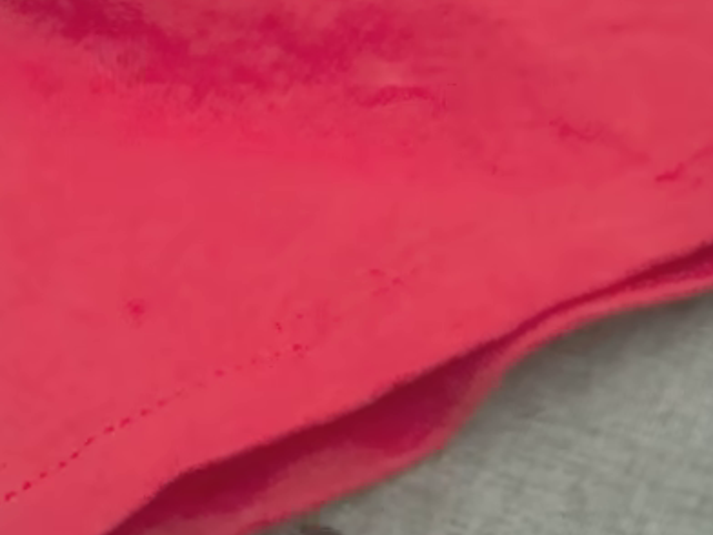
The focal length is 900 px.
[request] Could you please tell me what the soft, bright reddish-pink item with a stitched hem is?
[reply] A piece of fabric, likely a garment
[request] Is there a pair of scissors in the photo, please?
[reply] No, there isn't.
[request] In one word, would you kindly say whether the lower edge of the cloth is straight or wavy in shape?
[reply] Wavy
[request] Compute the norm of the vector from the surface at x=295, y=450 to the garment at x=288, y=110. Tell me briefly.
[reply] 5.6 centimetres or so.
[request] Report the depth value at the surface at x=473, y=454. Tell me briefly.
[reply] Approximately 10.6 centimetres.
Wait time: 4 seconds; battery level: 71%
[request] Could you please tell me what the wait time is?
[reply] 4 seconds
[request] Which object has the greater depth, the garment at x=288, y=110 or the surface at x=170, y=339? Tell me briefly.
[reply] The garment at x=288, y=110, I'd say.
